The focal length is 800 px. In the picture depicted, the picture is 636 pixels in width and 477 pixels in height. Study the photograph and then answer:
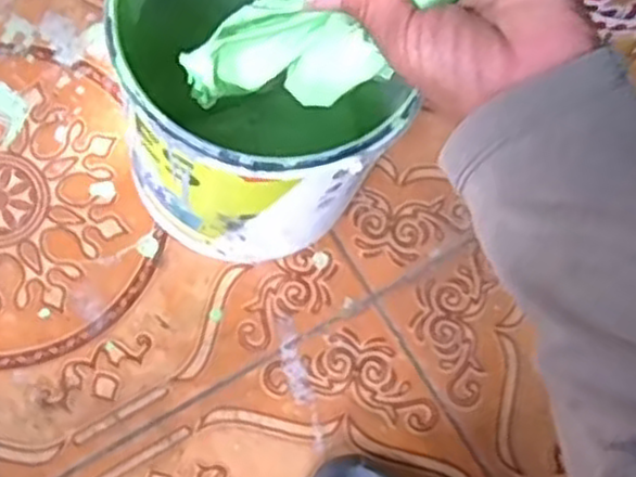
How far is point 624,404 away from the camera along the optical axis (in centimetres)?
29.9

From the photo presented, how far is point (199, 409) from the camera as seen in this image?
549 mm

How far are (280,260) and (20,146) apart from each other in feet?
0.705

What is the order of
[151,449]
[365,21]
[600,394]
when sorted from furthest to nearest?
1. [151,449]
2. [365,21]
3. [600,394]

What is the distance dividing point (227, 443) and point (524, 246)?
292 mm

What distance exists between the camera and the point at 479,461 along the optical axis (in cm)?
57.5

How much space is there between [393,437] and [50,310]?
26.1 centimetres

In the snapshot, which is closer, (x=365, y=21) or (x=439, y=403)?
(x=365, y=21)

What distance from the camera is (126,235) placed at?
579 mm

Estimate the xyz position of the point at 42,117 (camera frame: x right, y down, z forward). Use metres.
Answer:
(-0.211, -0.093, 0.598)

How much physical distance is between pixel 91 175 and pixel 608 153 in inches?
15.13

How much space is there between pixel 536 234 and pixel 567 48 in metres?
0.072

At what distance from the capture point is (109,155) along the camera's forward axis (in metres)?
0.596

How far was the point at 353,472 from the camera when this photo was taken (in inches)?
20.77

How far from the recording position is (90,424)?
533 mm

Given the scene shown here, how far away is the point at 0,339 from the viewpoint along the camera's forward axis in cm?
54.0

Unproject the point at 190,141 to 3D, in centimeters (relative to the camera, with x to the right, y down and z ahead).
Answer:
(-6.6, -5.0, 41.1)

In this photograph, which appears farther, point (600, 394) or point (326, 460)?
point (326, 460)

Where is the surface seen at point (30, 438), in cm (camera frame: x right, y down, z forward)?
(-19.8, 13.8, 52.3)

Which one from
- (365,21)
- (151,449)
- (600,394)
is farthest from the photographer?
(151,449)

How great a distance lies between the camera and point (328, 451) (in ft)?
1.819

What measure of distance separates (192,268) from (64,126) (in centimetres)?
14.9
